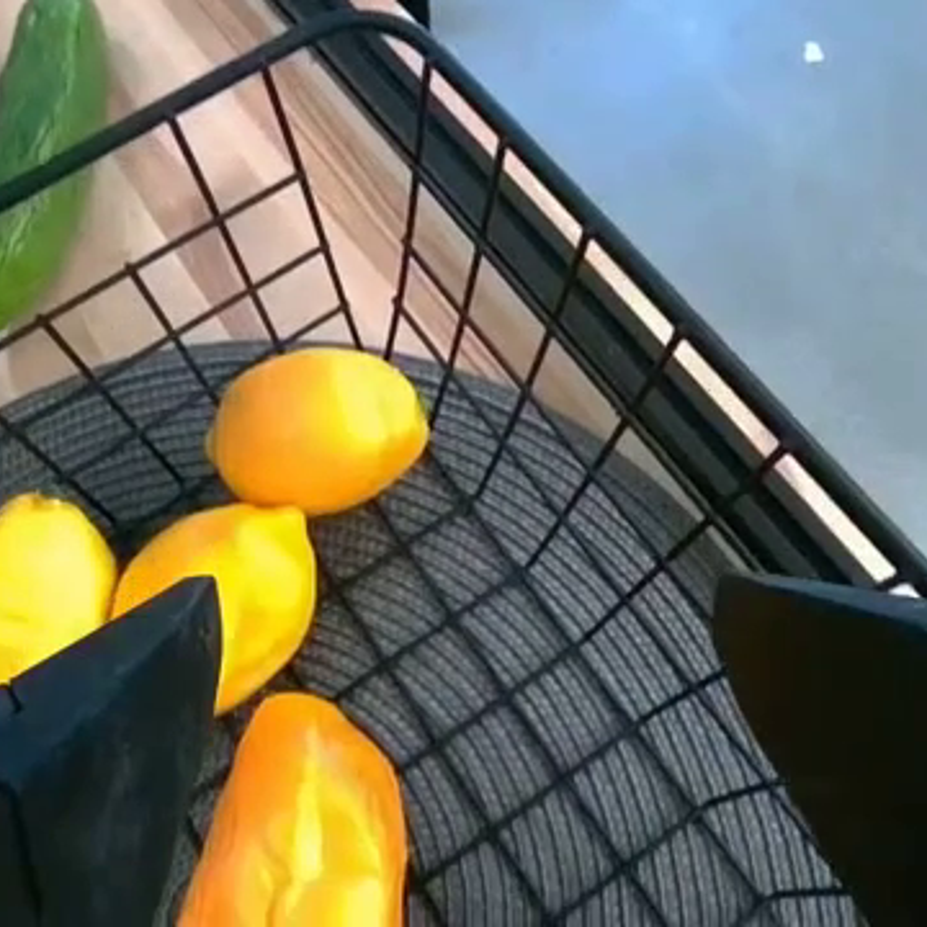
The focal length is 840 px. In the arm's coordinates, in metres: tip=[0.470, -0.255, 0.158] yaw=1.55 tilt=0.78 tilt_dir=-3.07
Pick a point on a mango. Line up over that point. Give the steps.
Mango: at (302, 812)
Where the gripper would land: (479, 737)
Error right in the image ≈ -0.043 m
Error up in the image ≈ -0.022 m
Image right, in the arm's axes = (cos(yaw), sin(yaw)) = (cos(1.55), sin(1.55)) = (0.021, 1.000)
Image up, in the arm's axes = (-sin(yaw), cos(yaw)) = (-1.000, 0.021)
Move = error right × image right + error up × image up = -0.043 × (0.021, 1.000) + (-0.022) × (-1.000, 0.021) = (0.021, -0.043) m
Target = tip + move = (0.470, -0.255) + (0.021, -0.043) = (0.491, -0.298) m
Length of the move = √(0.021² + (-0.043)²) = 0.048 m
Lined up before the move (within 0.02 m)? 0.048 ≥ 0.02, so no
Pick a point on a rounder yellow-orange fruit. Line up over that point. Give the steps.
Rounder yellow-orange fruit: at (315, 423)
Where the gripper would land: (479, 737)
Error right in the image ≈ -0.045 m
Error up in the image ≈ 0.083 m
Image right, in the arm's axes = (cos(yaw), sin(yaw)) = (cos(1.55), sin(1.55)) = (0.021, 1.000)
Image up, in the arm's axes = (-sin(yaw), cos(yaw)) = (-1.000, 0.021)
Move = error right × image right + error up × image up = -0.045 × (0.021, 1.000) + 0.083 × (-1.000, 0.021) = (-0.084, -0.043) m
Target = tip + move = (0.470, -0.255) + (-0.084, -0.043) = (0.386, -0.298) m
Length of the move = √((-0.084)² + (-0.043)²) = 0.094 m
Lined up before the move (within 0.02 m)? 0.094 ≥ 0.02, so no
